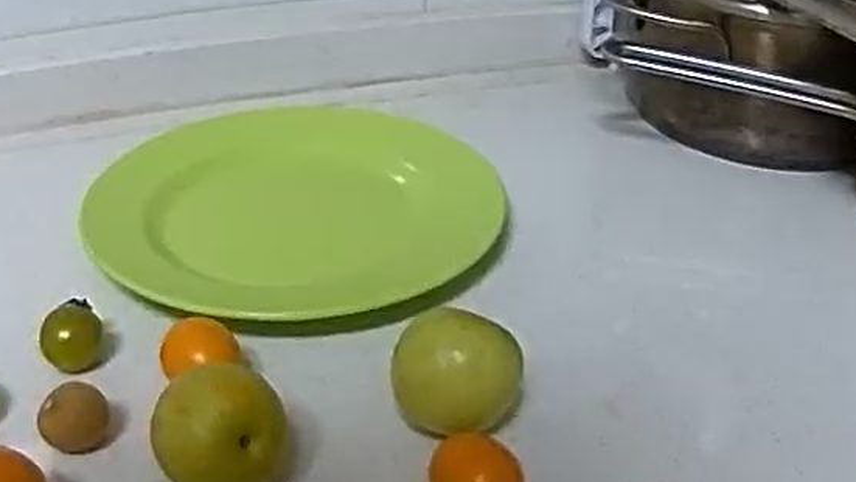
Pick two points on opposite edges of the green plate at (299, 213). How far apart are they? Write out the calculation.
True size ≈ 21.6 cm
Edges: (81, 215), (505, 215)
Apparent size = 505 - 81 = 424 px
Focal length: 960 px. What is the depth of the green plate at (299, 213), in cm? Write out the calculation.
Distance = focal length * true size / apparent size = 960 * 21.6 / 424 = 48.9 cm
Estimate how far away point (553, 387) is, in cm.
39.0
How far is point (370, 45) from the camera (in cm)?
65.9
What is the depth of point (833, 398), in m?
0.38
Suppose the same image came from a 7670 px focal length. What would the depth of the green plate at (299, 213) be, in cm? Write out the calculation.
Distance = focal length * true size / apparent size = 7670 * 21.6 / 424 = 390.7 cm
